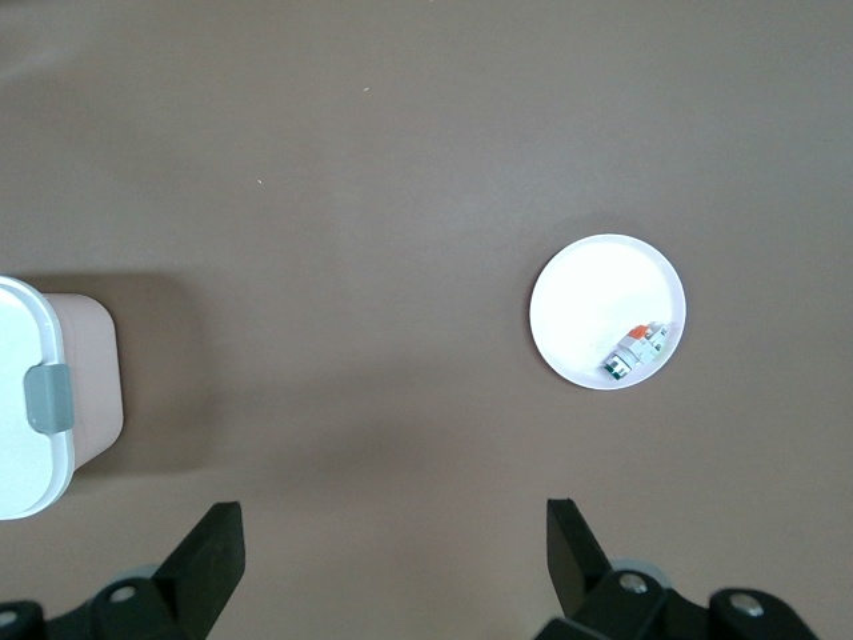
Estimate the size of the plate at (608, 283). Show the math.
Actual size: about 18.5 cm
Opposite edges: (608, 235), (608, 390)
Size in the image = 390 - 235 = 155 px
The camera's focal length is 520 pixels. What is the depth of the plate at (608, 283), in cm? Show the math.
Distance from the camera = focal length * actual size / size in the image = 520 * 18.5 / 155 = 62.1 cm
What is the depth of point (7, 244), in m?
0.626
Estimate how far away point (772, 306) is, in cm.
62.4
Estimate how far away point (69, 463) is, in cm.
50.1
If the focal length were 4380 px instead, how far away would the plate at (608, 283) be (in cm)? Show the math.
Distance from the camera = focal length * actual size / size in the image = 4380 * 18.5 / 155 = 522.8 cm
